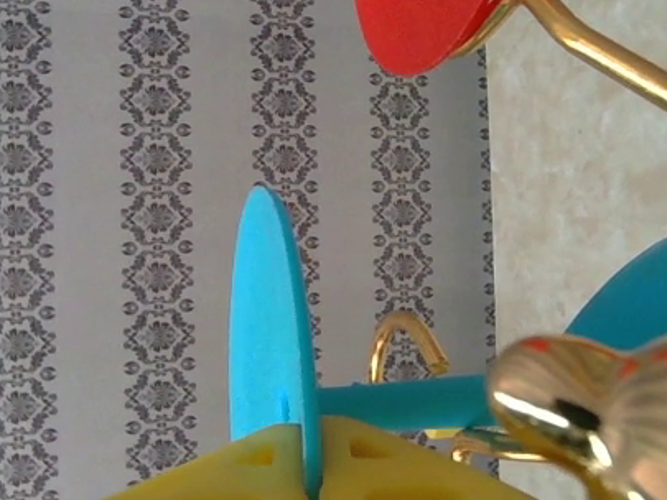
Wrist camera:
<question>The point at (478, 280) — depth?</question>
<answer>About 0.762 m</answer>
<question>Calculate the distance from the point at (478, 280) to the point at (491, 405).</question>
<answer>About 0.669 m</answer>
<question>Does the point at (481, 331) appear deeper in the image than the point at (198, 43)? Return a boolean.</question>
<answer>True</answer>
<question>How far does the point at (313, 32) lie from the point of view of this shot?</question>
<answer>About 0.691 m</answer>
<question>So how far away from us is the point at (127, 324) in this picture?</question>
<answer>About 0.644 m</answer>
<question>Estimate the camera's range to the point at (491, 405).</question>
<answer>About 0.108 m</answer>
